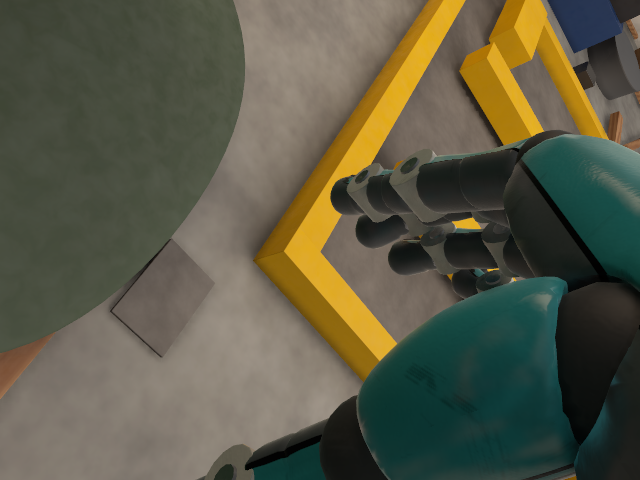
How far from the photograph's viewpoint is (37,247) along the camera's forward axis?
99.7 centimetres

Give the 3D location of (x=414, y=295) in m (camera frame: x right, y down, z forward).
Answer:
(0.310, 0.182, 1.899)

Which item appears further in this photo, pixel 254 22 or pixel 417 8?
pixel 417 8

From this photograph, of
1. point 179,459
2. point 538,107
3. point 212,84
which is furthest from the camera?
point 538,107

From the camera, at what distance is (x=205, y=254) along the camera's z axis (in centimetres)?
137.4

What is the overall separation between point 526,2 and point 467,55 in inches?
23.61

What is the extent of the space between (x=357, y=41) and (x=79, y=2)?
1.095 meters

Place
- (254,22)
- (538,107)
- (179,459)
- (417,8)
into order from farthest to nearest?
1. (538,107)
2. (417,8)
3. (254,22)
4. (179,459)

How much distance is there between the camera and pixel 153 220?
1.177 m

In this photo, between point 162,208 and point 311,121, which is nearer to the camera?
point 162,208

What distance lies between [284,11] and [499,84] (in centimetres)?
104.5

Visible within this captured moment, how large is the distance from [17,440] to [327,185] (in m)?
0.921

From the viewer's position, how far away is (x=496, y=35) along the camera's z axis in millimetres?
2683

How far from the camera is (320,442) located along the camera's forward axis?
73 millimetres

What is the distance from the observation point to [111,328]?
1171 millimetres

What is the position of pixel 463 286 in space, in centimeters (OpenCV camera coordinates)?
(3.4, 1.1, 13.6)

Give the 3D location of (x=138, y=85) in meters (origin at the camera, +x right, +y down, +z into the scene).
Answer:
(-0.379, -0.322, 1.209)

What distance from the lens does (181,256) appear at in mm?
1314

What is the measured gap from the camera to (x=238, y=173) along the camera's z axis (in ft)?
4.932

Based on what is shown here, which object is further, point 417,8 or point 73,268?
point 417,8

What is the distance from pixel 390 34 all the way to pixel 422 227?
2219 mm

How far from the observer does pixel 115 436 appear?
112.9 centimetres

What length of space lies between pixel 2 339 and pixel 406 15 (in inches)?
76.51
